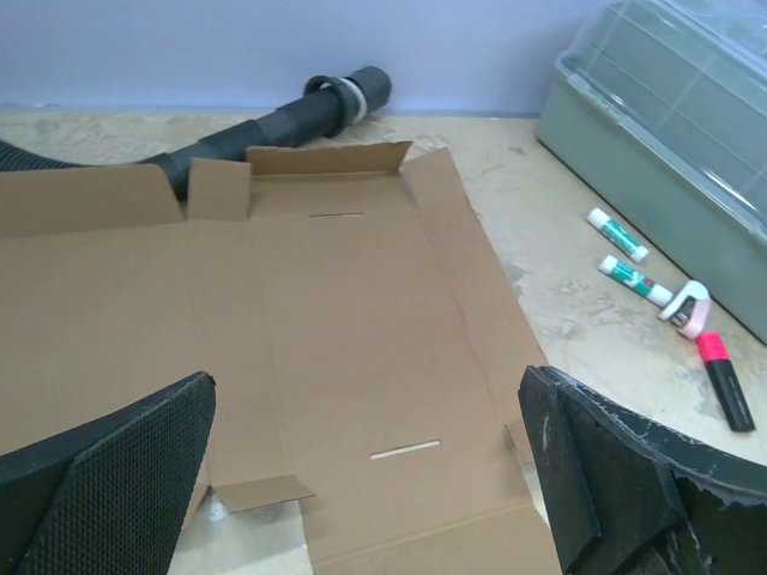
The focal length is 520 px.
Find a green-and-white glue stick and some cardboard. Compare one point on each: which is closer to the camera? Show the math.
Green-and-white glue stick: at (598, 218), depth ≈ 61.9 cm
Cardboard: at (319, 290), depth ≈ 48.5 cm
Depths: 48.5 < 61.9
Answer: cardboard
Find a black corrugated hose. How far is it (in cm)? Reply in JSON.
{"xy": [340, 101], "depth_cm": 58.3}
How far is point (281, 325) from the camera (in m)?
0.456
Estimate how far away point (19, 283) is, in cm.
42.3
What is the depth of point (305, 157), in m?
0.536
